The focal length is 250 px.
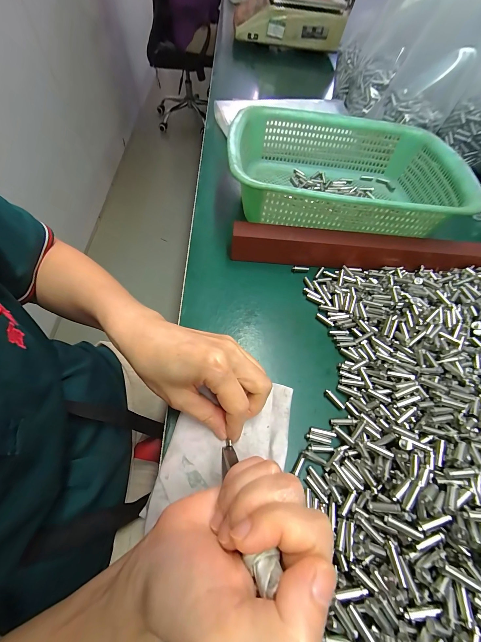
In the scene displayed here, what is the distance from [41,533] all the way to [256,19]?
117.3 centimetres

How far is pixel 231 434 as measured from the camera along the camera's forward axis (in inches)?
7.54

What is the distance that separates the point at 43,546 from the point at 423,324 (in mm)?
424

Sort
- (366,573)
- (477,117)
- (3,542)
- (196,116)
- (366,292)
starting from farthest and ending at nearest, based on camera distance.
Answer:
1. (196,116)
2. (477,117)
3. (366,292)
4. (3,542)
5. (366,573)

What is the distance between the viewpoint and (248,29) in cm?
75.8

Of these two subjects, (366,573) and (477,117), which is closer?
(366,573)

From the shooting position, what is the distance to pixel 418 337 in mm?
237

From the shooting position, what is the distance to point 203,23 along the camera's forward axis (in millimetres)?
1637

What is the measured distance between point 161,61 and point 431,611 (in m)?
2.876

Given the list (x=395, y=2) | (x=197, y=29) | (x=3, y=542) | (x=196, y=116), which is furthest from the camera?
(x=196, y=116)

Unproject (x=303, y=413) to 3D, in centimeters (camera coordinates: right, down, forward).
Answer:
(5.8, 8.4, 22.4)

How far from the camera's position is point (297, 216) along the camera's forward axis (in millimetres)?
300

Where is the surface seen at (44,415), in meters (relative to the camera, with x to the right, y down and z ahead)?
(-0.164, 0.080, 0.207)

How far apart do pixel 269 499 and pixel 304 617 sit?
4.0 cm

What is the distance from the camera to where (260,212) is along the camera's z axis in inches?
12.23

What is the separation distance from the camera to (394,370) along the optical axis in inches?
8.96

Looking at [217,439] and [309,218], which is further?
[309,218]

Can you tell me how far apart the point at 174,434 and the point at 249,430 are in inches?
2.41

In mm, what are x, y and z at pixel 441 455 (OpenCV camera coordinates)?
(147, 99, 180)

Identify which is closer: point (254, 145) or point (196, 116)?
point (254, 145)

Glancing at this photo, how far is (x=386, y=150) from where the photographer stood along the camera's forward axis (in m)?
0.401

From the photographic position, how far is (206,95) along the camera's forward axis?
2049 millimetres

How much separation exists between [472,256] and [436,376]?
0.619ft
